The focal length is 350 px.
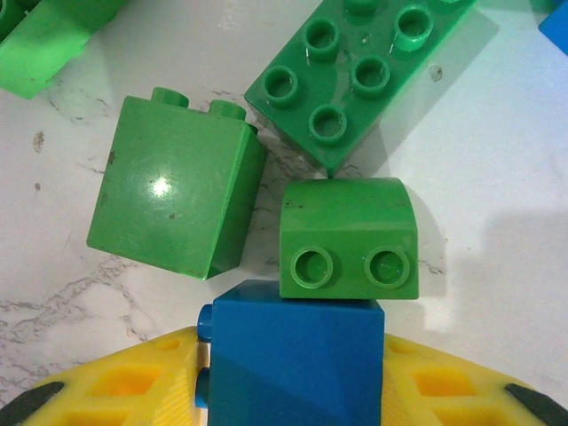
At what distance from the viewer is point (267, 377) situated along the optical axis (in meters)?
0.076

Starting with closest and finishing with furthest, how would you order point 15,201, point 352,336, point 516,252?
point 352,336, point 516,252, point 15,201

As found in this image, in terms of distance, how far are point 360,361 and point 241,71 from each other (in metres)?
0.093

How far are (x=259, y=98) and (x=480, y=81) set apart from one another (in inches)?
2.66

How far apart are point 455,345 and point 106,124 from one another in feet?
0.433

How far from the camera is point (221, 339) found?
0.078 m

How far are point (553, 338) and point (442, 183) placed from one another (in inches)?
2.12

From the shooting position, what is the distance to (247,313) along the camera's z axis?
3.04 inches

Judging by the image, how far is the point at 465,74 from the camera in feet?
0.344

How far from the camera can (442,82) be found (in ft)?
0.346

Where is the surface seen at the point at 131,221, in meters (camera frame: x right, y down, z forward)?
(-0.036, 0.001, 0.082)

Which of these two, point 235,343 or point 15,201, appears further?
point 15,201

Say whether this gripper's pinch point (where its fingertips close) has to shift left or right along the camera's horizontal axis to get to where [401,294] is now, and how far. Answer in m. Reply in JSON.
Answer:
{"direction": "right", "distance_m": 0.025}

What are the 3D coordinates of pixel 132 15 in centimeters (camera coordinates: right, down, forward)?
(-5.2, -6.9, 11.9)

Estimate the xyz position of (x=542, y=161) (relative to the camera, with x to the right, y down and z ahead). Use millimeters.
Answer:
(76, -16, 101)

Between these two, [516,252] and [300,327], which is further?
[516,252]

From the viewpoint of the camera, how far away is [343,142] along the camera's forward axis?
0.089 metres

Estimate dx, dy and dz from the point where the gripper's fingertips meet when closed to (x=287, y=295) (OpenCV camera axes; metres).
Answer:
(0.000, -0.018, -0.014)

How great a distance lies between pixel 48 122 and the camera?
0.122 m

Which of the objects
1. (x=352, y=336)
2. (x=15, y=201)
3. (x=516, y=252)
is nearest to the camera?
(x=352, y=336)

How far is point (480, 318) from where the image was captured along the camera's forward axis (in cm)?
10.1

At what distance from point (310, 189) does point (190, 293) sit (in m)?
0.053

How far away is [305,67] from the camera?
89 millimetres

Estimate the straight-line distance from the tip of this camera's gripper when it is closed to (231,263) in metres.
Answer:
0.028

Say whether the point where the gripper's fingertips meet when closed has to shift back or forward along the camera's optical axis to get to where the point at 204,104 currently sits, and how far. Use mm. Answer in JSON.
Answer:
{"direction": "forward", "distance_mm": 22}

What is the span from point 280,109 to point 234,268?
0.051 m

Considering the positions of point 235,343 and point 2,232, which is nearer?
point 235,343
